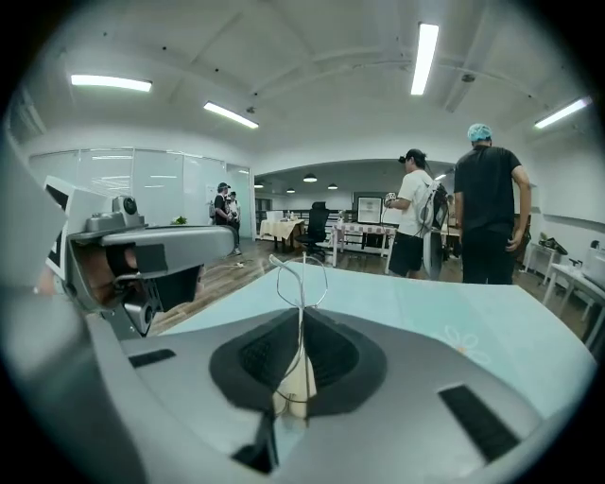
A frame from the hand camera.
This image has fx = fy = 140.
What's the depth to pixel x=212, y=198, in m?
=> around 3.069 meters
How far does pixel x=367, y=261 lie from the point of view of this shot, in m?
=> around 2.574 meters
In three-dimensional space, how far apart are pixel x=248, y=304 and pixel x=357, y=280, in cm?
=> around 39.3 centimeters
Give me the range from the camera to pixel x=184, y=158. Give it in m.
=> around 2.293 meters
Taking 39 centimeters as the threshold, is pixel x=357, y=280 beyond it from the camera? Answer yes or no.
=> yes
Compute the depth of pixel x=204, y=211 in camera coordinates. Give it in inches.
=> around 115.6 inches
